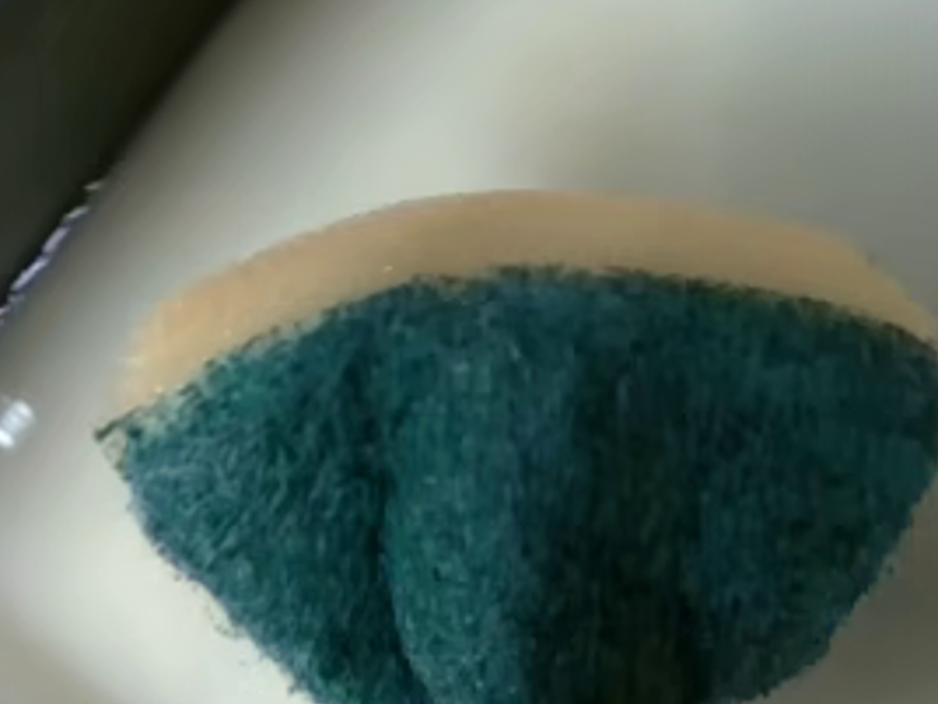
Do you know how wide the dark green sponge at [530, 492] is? 4.4cm
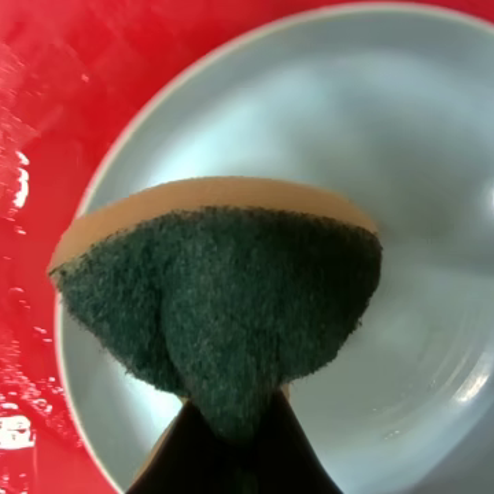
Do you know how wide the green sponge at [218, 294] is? 3.9cm
